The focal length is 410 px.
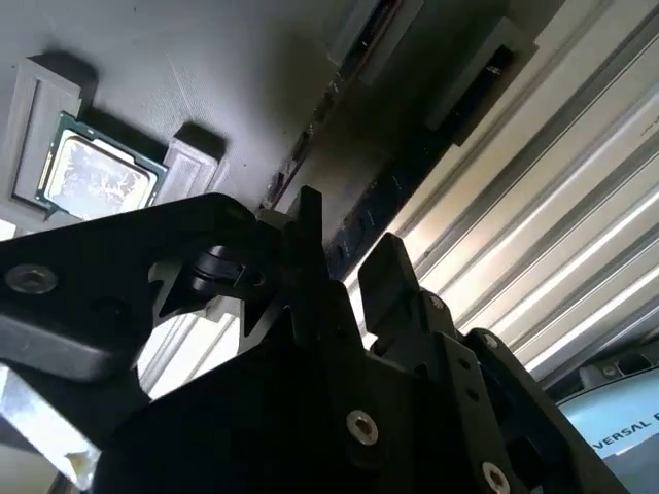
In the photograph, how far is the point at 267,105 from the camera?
14.0 cm

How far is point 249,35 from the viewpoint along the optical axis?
0.129m

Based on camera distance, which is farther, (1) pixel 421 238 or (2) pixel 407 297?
(1) pixel 421 238

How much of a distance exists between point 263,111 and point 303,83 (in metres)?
0.017

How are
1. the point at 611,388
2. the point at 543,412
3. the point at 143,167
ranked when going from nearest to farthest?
the point at 543,412 < the point at 143,167 < the point at 611,388

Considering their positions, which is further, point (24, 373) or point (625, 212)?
point (625, 212)

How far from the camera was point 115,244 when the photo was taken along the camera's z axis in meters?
0.081

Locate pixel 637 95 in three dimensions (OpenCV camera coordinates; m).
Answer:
(0.116, -0.057, 0.152)

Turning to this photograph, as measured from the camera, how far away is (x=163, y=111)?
140 mm

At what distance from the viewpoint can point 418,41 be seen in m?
0.131

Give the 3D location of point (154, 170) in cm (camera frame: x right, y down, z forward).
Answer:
(-6.1, -2.7, 14.3)

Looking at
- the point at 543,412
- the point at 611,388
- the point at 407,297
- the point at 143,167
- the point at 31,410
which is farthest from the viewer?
the point at 611,388

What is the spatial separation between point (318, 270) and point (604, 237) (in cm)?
15.5

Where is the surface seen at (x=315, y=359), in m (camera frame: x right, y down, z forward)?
(-0.002, 0.021, 0.074)

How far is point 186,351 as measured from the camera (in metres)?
0.214

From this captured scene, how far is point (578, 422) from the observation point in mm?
210

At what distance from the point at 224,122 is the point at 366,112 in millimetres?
50

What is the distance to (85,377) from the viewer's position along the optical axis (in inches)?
2.52

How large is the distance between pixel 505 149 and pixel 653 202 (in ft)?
0.251

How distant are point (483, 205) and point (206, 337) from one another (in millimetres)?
148

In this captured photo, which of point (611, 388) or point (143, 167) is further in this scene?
point (611, 388)

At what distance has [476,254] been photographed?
7.41 inches

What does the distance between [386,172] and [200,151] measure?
6.8 centimetres
